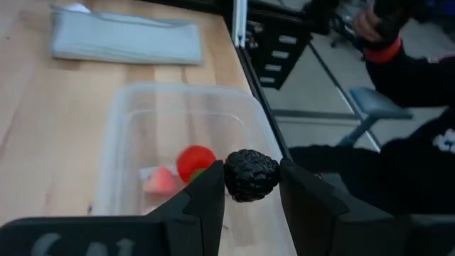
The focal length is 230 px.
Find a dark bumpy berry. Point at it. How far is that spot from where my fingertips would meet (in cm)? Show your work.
Where the fingertips would meet: at (251, 170), depth: about 11.0 cm
Dark bumpy berry: at (250, 175), depth: about 10.0 cm
Forward = object depth - fingertip depth = 10.0 - 11.0 = -1.0 cm
Right of the fingertips: about -0.1 cm
Down from the fingertips: about 0.0 cm
Distance = sqrt(forward^2 + right^2 + down^2) = sqrt((-1.0)^2 + (-0.1)^2 + 0.0^2) = 1.0 cm
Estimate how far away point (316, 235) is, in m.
0.069
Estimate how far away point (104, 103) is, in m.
0.261
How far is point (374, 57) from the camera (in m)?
0.544
